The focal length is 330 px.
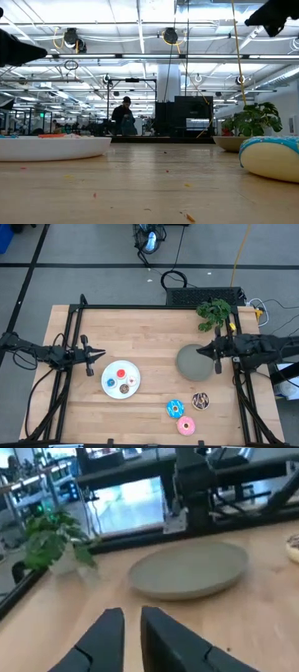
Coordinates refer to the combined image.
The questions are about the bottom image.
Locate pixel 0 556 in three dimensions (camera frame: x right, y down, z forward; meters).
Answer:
(-1.753, -0.035, 3.654)

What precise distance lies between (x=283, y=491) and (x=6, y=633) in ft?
1.982

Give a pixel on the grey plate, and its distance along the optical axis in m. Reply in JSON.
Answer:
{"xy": [189, 569], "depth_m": 0.585}

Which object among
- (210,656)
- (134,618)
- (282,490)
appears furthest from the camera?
(282,490)

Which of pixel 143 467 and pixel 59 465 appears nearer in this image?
pixel 143 467

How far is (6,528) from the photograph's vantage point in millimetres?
4177

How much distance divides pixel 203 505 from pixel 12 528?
3988 mm

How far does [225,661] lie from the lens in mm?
70

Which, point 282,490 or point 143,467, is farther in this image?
point 143,467

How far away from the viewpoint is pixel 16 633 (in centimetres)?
50.8

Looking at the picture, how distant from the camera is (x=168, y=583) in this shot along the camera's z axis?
1.809 ft

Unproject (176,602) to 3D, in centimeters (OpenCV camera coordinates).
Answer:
(3.7, 6.3, 50.0)

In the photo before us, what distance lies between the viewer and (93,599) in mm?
563

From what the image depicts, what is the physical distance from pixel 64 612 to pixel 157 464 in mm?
743

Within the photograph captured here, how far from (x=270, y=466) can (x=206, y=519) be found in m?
0.494

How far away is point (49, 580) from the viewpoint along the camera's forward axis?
0.690 metres

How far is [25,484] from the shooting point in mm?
4168

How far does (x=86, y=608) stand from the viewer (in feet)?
1.758
